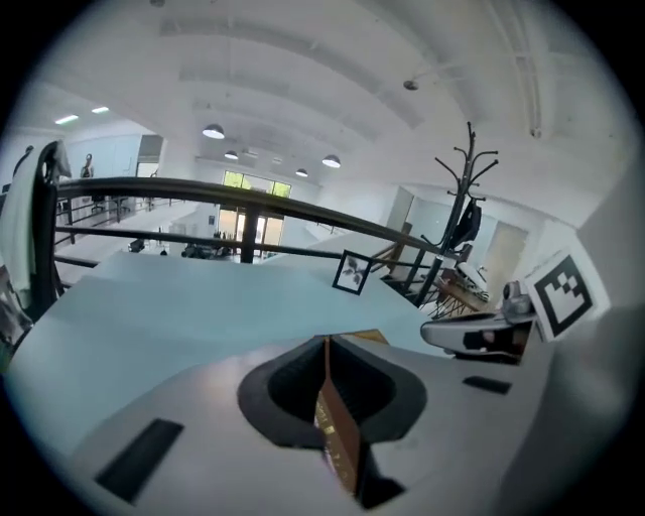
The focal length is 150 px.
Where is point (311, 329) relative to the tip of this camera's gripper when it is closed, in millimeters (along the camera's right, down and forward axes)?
(-39, 122, 244)

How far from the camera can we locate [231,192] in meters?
0.516

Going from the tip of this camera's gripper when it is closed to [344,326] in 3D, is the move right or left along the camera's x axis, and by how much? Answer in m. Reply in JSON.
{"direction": "right", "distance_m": 0.046}

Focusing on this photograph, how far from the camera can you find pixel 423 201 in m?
4.218

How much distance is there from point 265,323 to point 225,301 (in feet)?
0.412

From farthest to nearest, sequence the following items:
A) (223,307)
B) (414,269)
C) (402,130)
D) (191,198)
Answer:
(402,130) > (414,269) > (191,198) > (223,307)

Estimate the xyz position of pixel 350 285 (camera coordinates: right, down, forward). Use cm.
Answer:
(9.8, 10.4, 56.3)

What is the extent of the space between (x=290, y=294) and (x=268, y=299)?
0.249 ft

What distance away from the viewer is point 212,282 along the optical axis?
0.390 m

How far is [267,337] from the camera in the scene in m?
0.293

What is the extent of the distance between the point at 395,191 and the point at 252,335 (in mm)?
4294

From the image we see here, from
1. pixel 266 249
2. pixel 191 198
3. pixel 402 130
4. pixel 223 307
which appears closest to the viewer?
pixel 223 307

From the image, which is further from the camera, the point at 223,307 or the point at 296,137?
the point at 296,137

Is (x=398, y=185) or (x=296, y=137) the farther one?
(x=296, y=137)

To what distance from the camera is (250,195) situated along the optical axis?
1.805ft

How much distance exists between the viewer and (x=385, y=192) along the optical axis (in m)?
3.831

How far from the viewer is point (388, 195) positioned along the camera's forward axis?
375.9cm

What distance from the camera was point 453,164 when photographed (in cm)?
213.1

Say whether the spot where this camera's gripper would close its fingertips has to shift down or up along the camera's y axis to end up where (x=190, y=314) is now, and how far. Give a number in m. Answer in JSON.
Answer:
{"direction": "down", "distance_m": 0.075}

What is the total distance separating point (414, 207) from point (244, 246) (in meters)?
5.236

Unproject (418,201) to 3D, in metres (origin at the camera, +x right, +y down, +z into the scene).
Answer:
(3.088, -1.882, 4.315)

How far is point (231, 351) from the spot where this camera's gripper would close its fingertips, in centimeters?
25.3

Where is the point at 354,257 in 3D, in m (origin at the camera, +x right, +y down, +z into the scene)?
(0.107, -0.003, 0.535)

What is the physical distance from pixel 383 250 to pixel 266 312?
9.895 feet

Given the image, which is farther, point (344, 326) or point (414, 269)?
point (414, 269)

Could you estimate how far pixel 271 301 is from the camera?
405 millimetres

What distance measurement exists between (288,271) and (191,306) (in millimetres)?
364
